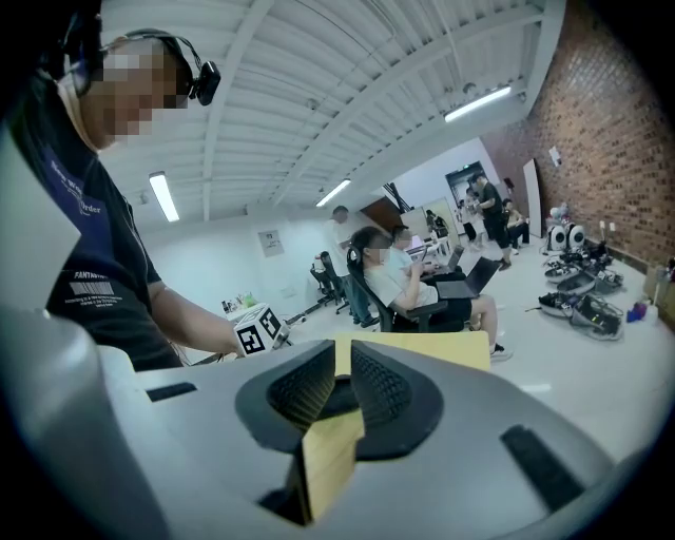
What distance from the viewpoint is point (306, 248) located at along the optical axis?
4205 mm

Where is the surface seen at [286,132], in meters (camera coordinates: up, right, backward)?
(1.882, -0.761, -1.811)

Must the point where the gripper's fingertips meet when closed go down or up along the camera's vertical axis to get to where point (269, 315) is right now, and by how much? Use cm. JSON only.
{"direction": "down", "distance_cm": 5.8}

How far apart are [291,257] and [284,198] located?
5.188 feet

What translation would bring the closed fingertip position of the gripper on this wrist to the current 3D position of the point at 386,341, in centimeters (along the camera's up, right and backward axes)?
(-23.1, 17.9, -43.3)

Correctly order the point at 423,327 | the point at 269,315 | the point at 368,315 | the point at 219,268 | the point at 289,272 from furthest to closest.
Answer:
the point at 289,272, the point at 219,268, the point at 368,315, the point at 423,327, the point at 269,315

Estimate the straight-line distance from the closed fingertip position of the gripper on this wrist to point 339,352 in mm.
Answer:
550

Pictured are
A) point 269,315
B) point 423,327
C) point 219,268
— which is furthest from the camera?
point 219,268

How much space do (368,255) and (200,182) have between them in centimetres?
291.7

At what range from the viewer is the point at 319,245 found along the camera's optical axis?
449.1 cm

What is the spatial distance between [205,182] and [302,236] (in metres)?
2.638

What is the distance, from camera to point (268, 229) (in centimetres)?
363.0

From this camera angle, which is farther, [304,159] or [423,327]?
[304,159]

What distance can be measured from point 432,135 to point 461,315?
12.071ft

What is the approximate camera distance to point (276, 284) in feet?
11.500

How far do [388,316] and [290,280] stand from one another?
10.293 feet

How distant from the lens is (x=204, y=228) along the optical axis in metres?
2.775

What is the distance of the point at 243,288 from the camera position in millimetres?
3072

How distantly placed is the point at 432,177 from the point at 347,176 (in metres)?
5.327

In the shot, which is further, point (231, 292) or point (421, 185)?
point (421, 185)

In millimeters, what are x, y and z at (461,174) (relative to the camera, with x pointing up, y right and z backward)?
(4225, 5712, -5781)

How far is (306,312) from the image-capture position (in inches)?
149.70

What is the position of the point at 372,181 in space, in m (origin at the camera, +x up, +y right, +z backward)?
(2.249, 0.899, -3.996)

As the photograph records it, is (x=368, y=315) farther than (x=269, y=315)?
Yes

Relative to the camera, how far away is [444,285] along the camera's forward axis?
1124 millimetres

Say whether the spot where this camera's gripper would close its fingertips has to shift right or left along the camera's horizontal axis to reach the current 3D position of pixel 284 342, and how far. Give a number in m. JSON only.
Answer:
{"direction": "left", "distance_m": 0.117}

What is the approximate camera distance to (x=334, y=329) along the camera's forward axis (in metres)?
2.472
